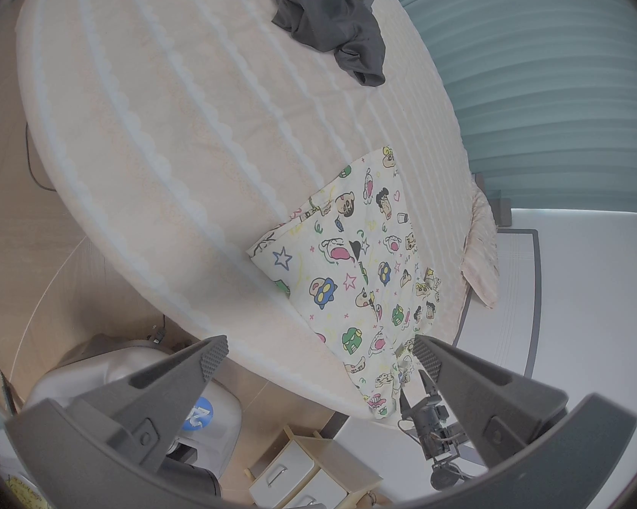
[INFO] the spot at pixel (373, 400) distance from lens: 15.3 in
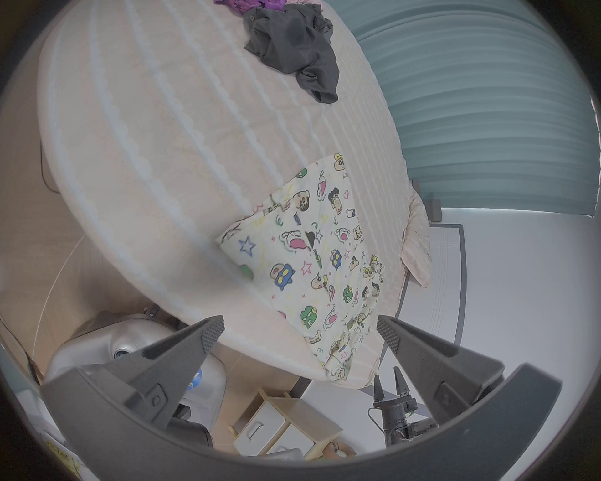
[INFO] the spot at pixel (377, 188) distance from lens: 22.7 in
